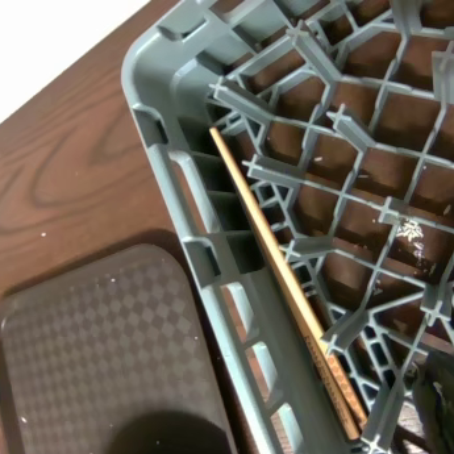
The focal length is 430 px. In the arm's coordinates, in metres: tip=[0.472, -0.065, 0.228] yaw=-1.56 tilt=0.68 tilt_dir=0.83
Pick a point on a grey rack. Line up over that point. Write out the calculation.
Grey rack: pixel (213, 44)
Where the gripper would land: (370, 291)
Error right in the image: about -0.094 m
Error up in the image: about 0.171 m
Image right, in the arm's axes = (cos(yaw), sin(yaw)) = (cos(-1.56), sin(-1.56)) = (0.011, -1.000)
Image up, in the arm's axes = (-sin(yaw), cos(yaw)) = (1.000, 0.011)
Move = error right * image right + error up * image up = -0.094 * (0.011, -1.000) + 0.171 * (1.000, 0.011) = (0.170, 0.096) m
Goal = tip + move = (0.472, -0.065) + (0.170, 0.096) = (0.642, 0.031) m
Length of the move = sqrt(0.170^2 + 0.096^2) = 0.195 m
Lined up to begin with (within 0.02 m)? 0.195 >= 0.02, so no
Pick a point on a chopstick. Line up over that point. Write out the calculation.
Chopstick: pixel (333, 377)
Where the gripper would land: (370, 291)
Error right in the image: about -0.023 m
Error up in the image: about -0.060 m
Image right, in the arm's axes = (cos(yaw), sin(yaw)) = (cos(-1.56), sin(-1.56)) = (0.011, -1.000)
Image up, in the arm's axes = (-sin(yaw), cos(yaw)) = (1.000, 0.011)
Move = error right * image right + error up * image up = -0.023 * (0.011, -1.000) + (-0.060) * (1.000, 0.011) = (-0.060, 0.022) m
Goal = tip + move = (0.472, -0.065) + (-0.060, 0.022) = (0.412, -0.043) m
Length of the move = sqrt((-0.060)^2 + 0.022^2) = 0.064 m
Lined up to begin with (within 0.02 m)? 0.064 >= 0.02, so no
